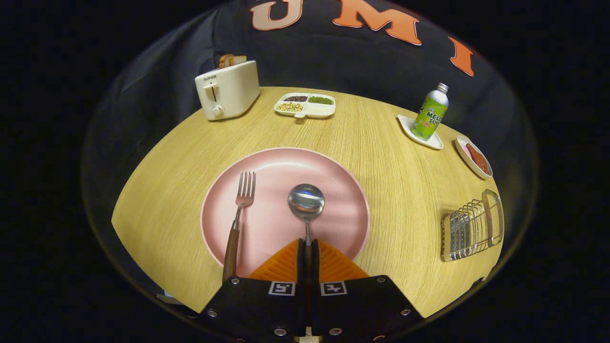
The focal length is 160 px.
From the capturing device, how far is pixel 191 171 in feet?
0.74

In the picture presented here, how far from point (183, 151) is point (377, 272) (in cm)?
42.5

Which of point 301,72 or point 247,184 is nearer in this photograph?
point 247,184

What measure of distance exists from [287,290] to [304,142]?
0.892 feet

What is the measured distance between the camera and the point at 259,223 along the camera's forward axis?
17.3 centimetres

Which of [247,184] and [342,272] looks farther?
[247,184]

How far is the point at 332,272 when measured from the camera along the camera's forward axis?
8.7 cm

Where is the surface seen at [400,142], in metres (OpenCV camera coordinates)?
(0.215, -0.096, 0.312)

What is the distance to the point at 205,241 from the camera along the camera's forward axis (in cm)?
12.6

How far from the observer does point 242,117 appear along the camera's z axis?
0.35 meters

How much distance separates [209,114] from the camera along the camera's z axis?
30.7 centimetres

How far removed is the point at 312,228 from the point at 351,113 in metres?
0.36

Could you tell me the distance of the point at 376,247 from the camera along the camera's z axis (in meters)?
0.16

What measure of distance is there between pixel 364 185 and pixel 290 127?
0.678 feet

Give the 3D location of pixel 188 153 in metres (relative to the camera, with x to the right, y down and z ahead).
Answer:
(-0.256, -0.059, 0.255)

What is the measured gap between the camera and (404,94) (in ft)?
1.55

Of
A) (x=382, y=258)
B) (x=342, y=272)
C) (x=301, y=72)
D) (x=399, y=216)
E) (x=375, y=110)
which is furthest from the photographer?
(x=301, y=72)

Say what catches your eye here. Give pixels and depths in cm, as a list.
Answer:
- table [391, 190]: 22.2 cm
